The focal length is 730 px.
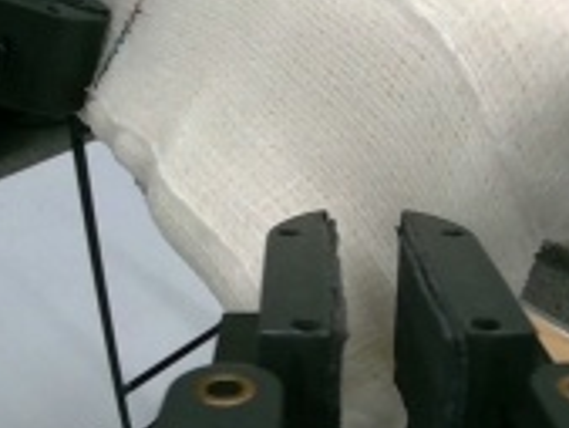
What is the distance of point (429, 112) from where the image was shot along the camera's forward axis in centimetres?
12.2

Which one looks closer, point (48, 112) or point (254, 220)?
point (254, 220)

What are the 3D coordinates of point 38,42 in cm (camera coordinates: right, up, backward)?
(-5.1, 3.5, -15.2)

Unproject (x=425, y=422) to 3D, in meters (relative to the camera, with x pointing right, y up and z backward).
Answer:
(0.016, -0.024, -0.083)

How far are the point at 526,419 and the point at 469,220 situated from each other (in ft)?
0.198

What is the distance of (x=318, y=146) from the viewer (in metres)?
0.134

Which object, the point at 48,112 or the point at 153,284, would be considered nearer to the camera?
the point at 48,112

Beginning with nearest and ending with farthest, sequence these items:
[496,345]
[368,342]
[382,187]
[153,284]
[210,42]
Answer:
1. [496,345]
2. [368,342]
3. [382,187]
4. [210,42]
5. [153,284]

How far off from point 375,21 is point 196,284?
0.351 metres

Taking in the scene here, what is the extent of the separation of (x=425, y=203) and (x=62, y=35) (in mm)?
83

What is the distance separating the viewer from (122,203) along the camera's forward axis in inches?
20.84

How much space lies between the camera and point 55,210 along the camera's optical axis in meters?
0.520

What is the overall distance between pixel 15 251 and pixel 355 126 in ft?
1.323

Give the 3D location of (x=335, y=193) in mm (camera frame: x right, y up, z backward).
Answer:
(9, 4, -132)

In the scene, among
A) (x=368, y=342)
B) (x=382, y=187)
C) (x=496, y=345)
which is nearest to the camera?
(x=496, y=345)

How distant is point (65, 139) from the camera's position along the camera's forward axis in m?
1.833

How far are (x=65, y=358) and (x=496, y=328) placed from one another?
373mm

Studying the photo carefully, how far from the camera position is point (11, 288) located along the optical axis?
45.7 centimetres

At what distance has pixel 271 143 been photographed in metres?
0.139

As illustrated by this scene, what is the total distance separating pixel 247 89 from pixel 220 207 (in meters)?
0.023

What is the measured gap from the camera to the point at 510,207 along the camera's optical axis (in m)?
0.122

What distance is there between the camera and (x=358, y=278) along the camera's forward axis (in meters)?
0.116

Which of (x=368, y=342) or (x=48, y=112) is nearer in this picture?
(x=368, y=342)
